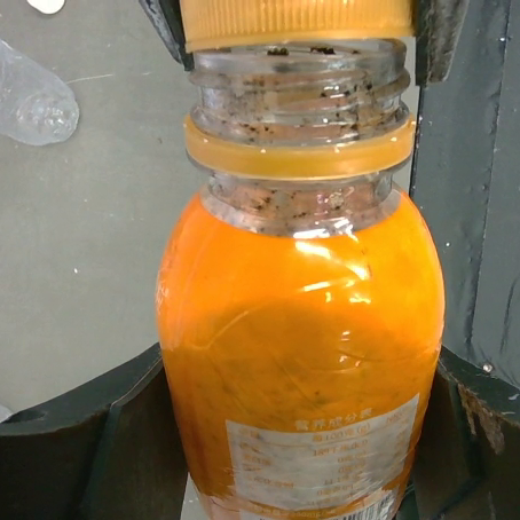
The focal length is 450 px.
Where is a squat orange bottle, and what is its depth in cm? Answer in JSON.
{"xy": [299, 291], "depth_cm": 7.1}
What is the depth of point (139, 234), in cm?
39.3
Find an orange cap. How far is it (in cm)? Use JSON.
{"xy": [215, 23], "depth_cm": 6.2}
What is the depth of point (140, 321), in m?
0.397
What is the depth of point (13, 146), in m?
0.398
